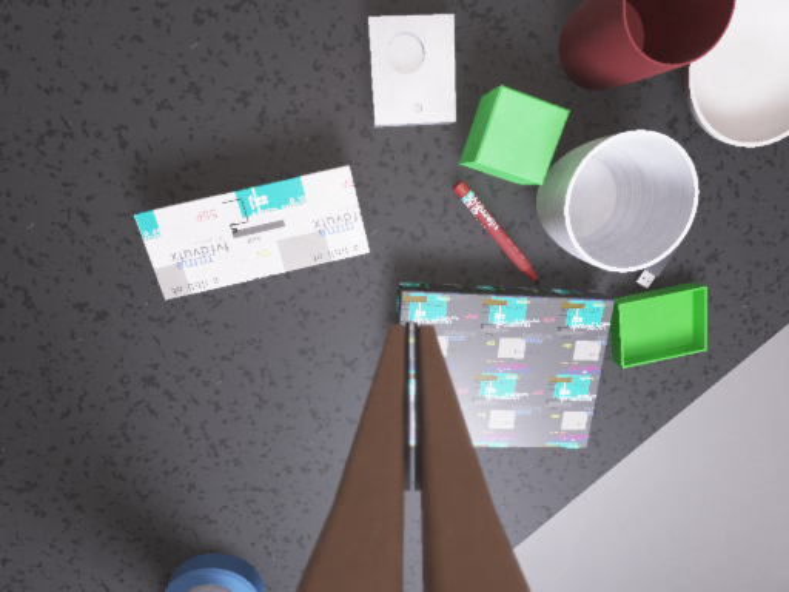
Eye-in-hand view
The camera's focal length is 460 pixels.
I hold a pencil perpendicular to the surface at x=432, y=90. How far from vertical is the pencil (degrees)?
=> 0°
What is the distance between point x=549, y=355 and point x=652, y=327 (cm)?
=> 11.0 cm
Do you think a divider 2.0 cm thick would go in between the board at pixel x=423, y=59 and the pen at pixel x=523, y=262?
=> yes
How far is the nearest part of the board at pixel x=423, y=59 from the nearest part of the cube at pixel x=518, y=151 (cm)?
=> 1.5 cm
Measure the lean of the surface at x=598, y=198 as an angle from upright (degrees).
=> 90°
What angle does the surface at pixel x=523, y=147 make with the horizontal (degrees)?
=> 0°
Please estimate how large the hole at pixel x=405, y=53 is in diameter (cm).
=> 2.7 cm
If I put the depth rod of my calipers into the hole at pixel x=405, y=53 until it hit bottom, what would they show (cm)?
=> 0.7 cm
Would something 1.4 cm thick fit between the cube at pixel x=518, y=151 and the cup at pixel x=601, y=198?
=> no
